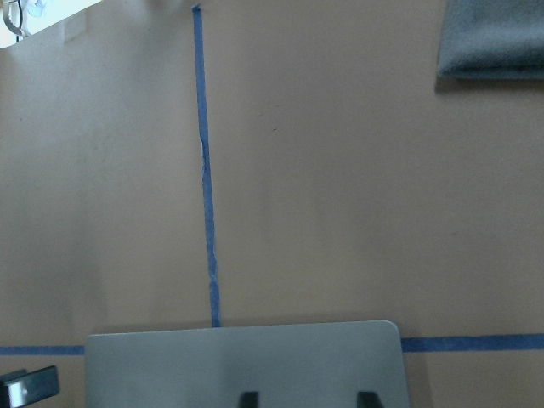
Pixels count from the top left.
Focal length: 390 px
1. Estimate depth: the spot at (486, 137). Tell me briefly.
That's 28.1 cm.
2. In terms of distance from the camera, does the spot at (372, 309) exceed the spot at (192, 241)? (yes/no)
No.
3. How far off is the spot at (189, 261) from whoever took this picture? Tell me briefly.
That's 37.0 cm.
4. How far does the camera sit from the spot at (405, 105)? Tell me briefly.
That's 30.8 cm.
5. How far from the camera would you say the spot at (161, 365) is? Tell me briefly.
35.7 cm.
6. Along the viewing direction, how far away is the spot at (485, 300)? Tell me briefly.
Roughly 26.7 cm.
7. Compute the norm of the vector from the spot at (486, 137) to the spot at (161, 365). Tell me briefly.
My estimate is 32.8 cm.
